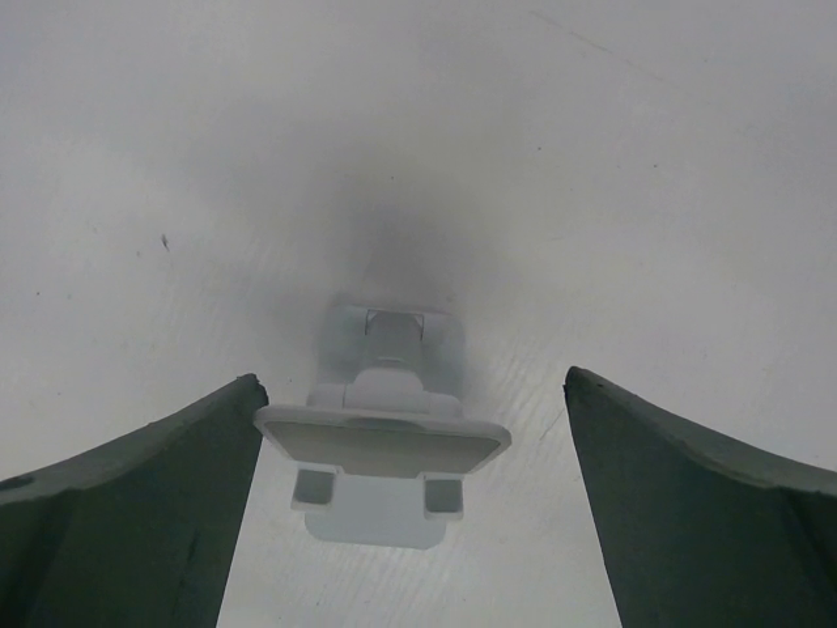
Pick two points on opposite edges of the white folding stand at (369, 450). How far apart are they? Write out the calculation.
Actual size ≈ 12.0 cm
Edges: (311, 532), (458, 328)
Size in the image = sqrt((458 - 311)^2 + (532 - 328)^2) = 251 px
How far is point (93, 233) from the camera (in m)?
0.235
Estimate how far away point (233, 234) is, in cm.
23.7
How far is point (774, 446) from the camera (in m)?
0.250
